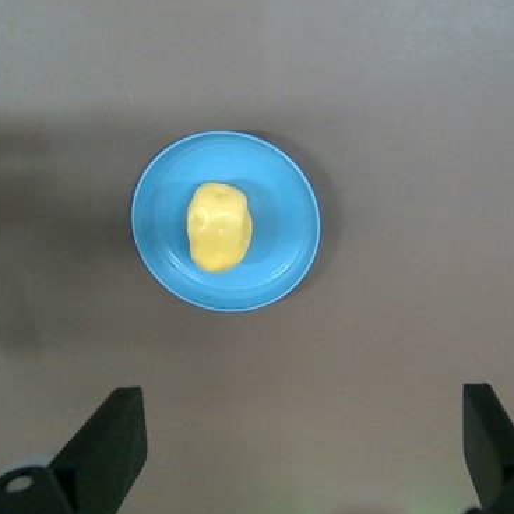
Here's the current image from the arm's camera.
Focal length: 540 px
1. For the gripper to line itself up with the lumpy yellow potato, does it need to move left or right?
left
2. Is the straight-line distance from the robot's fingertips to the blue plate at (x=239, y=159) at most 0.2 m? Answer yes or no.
no
